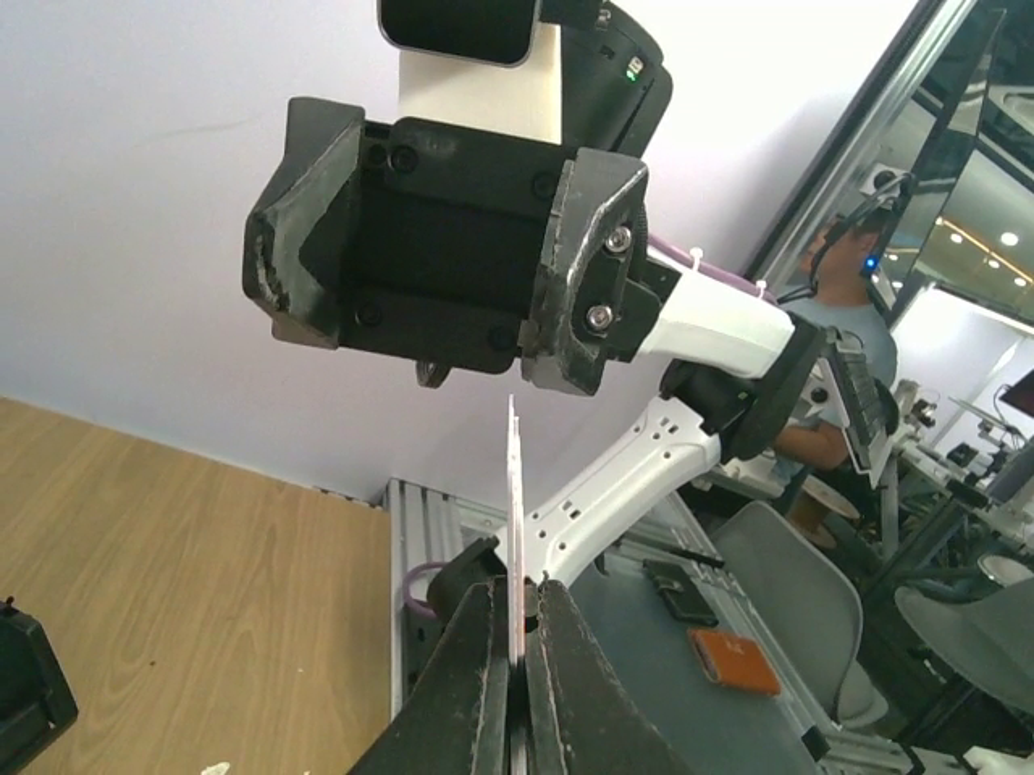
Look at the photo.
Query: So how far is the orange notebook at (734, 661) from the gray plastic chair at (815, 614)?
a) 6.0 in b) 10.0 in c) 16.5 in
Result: b
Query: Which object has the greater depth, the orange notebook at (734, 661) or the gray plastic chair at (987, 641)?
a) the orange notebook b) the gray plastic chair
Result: b
